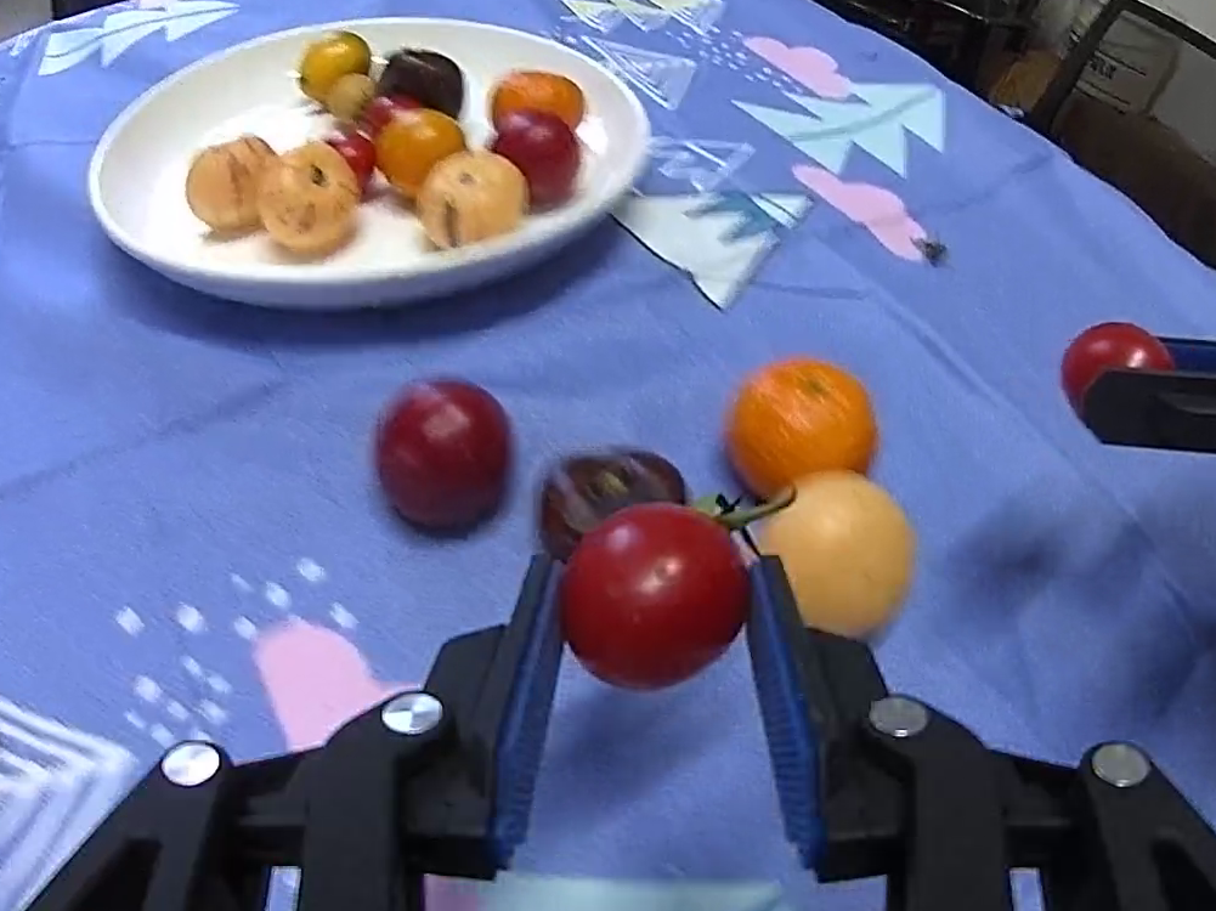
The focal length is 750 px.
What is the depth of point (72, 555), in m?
0.166
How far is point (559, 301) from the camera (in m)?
0.278
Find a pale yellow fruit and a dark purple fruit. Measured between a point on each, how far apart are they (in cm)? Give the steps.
Pale yellow fruit: pixel (844, 542), depth ≈ 17.8 cm
Dark purple fruit: pixel (594, 486), depth ≈ 20.0 cm
Gap in the image plane ≈ 6.4 cm
Depth gap = 20.0 − 17.8 = 2.2 cm
Distance = √(gap in the image plane² + depth gap²) = √(6.4² + 2.2²) = 6.8 cm
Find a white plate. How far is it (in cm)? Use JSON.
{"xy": [237, 91], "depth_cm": 33.3}
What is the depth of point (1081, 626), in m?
0.210
